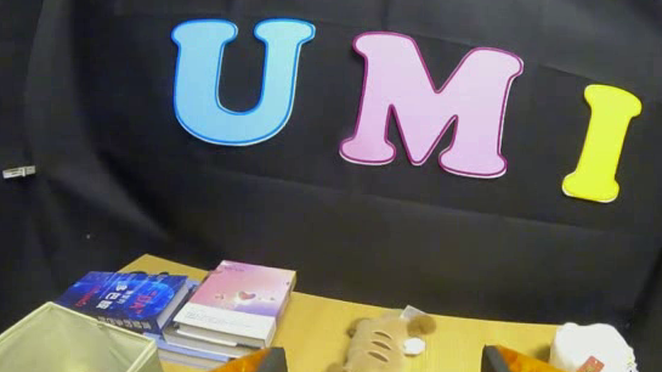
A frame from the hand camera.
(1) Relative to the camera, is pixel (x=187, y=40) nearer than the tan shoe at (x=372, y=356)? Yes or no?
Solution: No
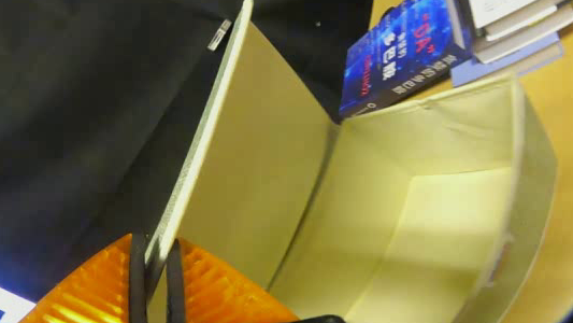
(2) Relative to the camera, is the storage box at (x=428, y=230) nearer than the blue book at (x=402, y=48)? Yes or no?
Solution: Yes
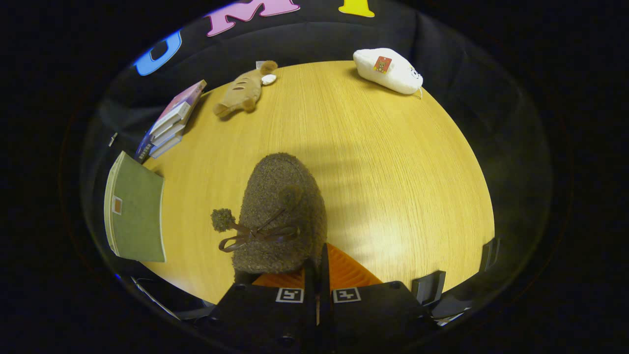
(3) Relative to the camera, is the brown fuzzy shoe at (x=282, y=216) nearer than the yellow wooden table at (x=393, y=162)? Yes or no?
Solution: Yes
